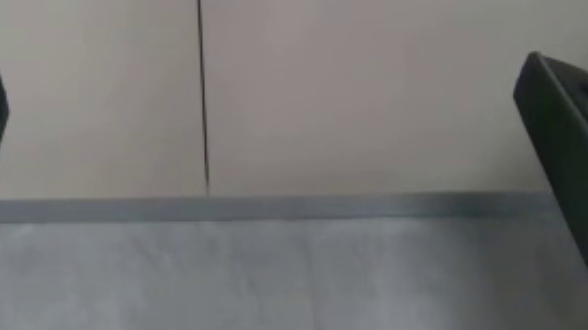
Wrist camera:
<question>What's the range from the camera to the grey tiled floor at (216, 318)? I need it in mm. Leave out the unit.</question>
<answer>809</answer>
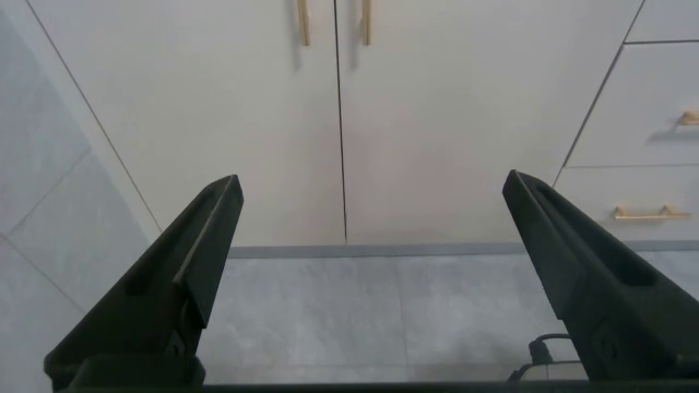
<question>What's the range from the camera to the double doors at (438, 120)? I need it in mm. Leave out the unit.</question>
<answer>583</answer>
